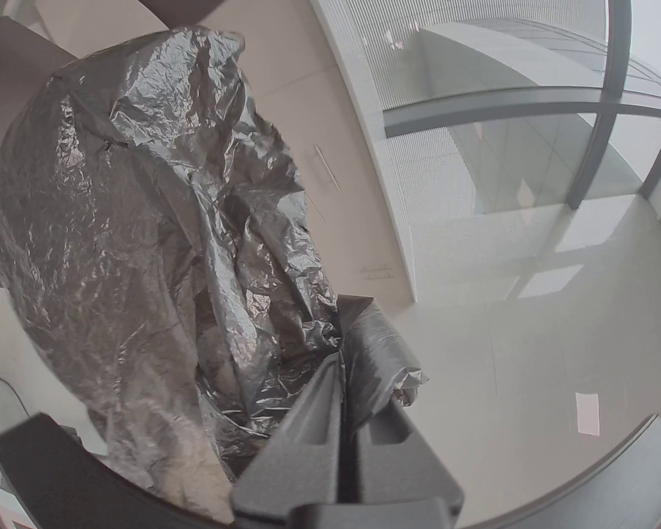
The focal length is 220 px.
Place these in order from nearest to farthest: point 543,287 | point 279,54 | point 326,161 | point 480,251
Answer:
1. point 279,54
2. point 326,161
3. point 543,287
4. point 480,251

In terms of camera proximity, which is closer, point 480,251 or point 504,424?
point 504,424

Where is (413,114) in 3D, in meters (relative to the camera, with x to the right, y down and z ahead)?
(0.345, -0.625, 0.775)

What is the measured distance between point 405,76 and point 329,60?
1.891ft

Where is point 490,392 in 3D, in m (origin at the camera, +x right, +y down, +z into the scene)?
(0.765, 0.648, 0.858)

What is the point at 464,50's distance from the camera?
50.3 centimetres

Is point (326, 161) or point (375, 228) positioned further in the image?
point (375, 228)

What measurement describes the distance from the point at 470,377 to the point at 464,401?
123mm

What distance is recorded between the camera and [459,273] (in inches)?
48.49

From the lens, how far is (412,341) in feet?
3.863

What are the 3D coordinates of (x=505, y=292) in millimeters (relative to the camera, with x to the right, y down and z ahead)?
(981, 181, 1046)

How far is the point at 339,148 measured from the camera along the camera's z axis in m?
0.500

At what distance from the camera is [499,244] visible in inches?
46.62

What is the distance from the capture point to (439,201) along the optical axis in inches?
48.04

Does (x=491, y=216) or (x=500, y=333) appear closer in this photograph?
(x=500, y=333)

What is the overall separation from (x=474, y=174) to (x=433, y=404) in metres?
1.214

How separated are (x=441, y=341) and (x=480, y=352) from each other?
0.709ft

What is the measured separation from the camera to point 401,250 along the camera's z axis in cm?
84.3

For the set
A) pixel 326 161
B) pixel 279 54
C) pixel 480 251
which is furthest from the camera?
pixel 480 251

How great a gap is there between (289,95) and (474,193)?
1.175m

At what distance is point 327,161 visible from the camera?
53.6cm

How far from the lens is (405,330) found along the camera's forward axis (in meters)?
1.221

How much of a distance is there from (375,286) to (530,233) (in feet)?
3.561
